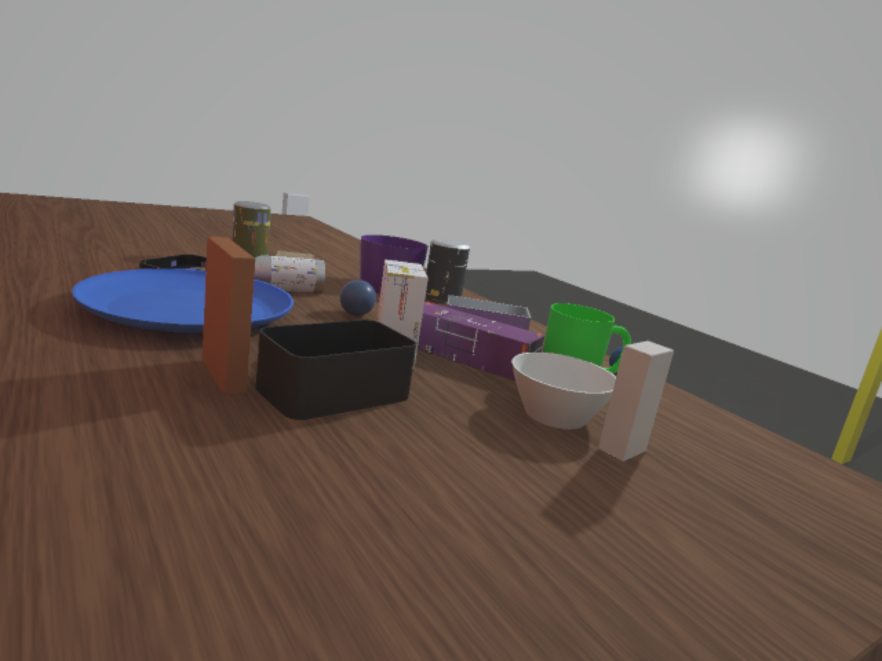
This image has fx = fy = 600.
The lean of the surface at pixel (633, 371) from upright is 0°.
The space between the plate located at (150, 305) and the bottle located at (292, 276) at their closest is 13 mm.
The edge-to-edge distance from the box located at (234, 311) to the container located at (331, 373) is 12 mm.
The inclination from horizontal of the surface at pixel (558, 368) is 67°.
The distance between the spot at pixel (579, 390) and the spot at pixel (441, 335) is 203 mm.
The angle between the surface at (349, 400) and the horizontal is 90°.
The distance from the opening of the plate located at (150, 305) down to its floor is 23 mm.
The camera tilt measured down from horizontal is 16°.
